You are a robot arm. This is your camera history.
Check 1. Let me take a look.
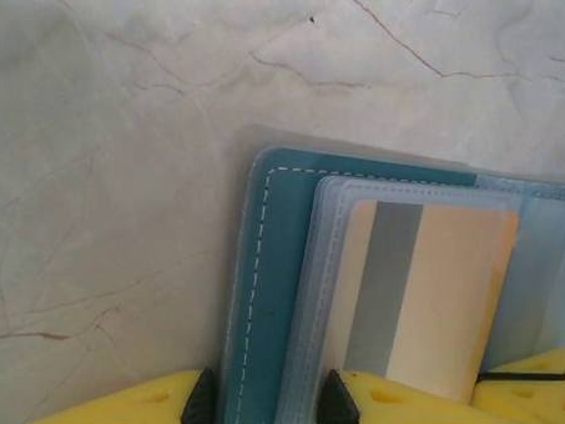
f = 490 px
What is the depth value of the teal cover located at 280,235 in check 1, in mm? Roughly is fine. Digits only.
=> 86
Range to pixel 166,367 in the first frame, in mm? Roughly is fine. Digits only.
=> 87
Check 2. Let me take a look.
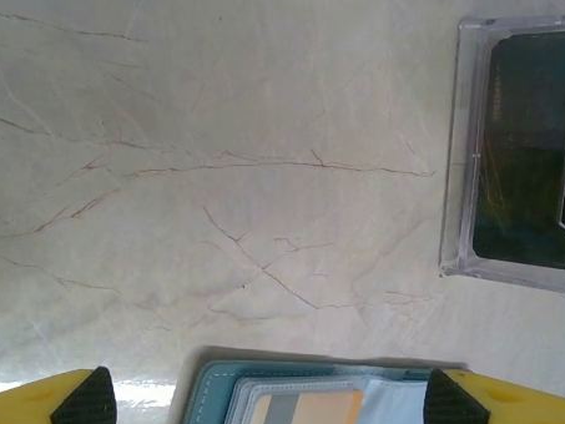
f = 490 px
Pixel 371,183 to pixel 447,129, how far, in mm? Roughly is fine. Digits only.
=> 47
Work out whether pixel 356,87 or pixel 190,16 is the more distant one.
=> pixel 356,87
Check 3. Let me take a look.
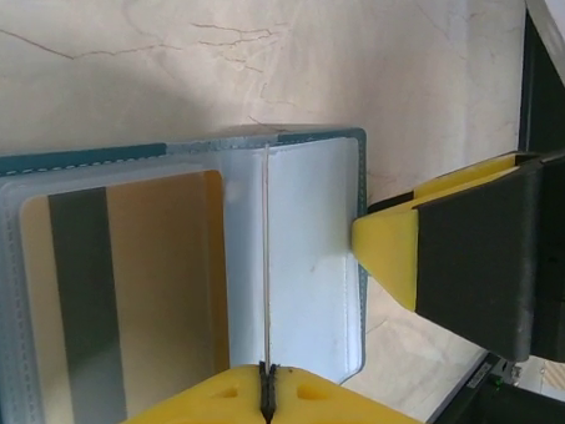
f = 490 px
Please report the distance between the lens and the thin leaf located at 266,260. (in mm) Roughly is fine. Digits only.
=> 148
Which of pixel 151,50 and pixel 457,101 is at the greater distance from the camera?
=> pixel 457,101
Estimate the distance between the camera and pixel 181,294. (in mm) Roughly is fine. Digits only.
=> 127
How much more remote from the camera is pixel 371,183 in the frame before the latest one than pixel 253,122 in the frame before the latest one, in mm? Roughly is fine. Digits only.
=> 35
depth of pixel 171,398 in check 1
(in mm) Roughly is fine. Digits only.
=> 76
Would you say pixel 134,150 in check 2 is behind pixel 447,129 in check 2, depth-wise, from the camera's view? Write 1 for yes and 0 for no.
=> 0
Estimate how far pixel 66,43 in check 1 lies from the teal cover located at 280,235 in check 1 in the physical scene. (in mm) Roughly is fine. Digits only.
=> 45
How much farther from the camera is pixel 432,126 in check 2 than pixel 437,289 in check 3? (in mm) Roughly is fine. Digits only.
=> 33
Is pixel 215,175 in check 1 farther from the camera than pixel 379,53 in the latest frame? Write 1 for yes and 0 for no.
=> 0
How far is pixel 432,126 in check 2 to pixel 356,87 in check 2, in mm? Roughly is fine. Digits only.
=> 45
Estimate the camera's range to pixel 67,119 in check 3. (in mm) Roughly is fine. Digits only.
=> 102
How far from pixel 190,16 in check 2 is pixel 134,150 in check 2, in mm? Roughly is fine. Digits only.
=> 38
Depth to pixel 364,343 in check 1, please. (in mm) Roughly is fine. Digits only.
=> 97
